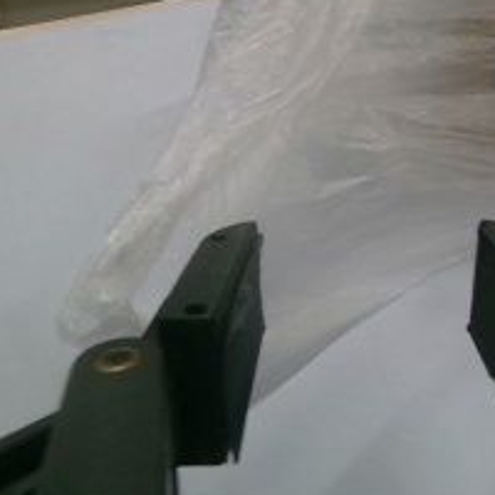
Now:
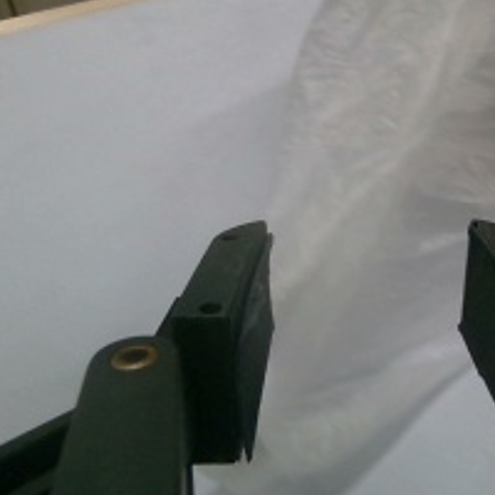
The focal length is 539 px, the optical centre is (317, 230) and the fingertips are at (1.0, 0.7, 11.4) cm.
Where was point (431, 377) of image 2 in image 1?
[350, 311]
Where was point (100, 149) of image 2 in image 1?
[49, 134]
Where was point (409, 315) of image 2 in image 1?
[317, 259]
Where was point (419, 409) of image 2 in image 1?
[331, 340]
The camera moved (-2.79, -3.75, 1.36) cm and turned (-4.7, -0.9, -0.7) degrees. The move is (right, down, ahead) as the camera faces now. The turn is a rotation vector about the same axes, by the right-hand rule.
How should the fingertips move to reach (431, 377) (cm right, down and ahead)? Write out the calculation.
Match in image 1: (350, 311)
Lens distortion: small
With the camera's turn undone = (350, 311) rotated by (4.7, 0.9, 0.7) degrees = (357, 267)
Disparity in y = 267 - 377 = -110 px
Pixels from centre = 267 - 230 = 37 px
Depth = (focal length · move down - pixels from centre · move ahead) / disparity = (539 · (-3.75) - 37 · 1.36) / (-110) = (-2021.25 - 50.32) / (-110) = -2071.57 / (-110) = 18.8 cm
Right of the camera = (x - centre x) · depth / focal length = (431 - 317) · 18.8 / 539 = 4.0 cm
Down from the camera = (y - centre y) · depth / focal length = (377 - 230) · 18.8 / 539 = 5.1 cm
From the fingertips = (right, down, depth) - fingertips = (4.0, 5.1, 18.8) - (1.0, 0.7, 11.4) = (3.0, 4.4, 7.4) cm
Is that point where the fingertips would close? no
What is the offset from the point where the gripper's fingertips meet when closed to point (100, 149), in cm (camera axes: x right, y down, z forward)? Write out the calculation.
Match in image 1: (49, 134)
Lens distortion: small
With the camera's turn undone = (49, 134) rotated by (4.7, 0.9, 0.7) degrees = (56, 85)
Disparity in y = 85 - 149 = -64 px
Pixels from centre = 85 - 230 = -145 px
Depth = (focal length · move down - pixels from centre · move ahead) / disparity = (539 · (-3.75) - (-145) · 1.36) / (-64) = (-2021.25 - (-197.2)) / (-64) = -1824.05 / (-64) = 28.5 cm
Right of the camera = (x - centre x) · depth / focal length = (100 - 317) · 28.5 / 539 = -11.5 cm
Down from the camera = (y - centre y) · depth / focal length = (149 - 230) · 28.5 / 539 = -4.3 cm
From the fingertips = (right, down, depth) - fingertips = (-11.5, -4.3, 28.5) - (1.0, 0.7, 11.4) = (-12.5, -5.0, 17.1) cm
Is that point where the fingertips would close? no
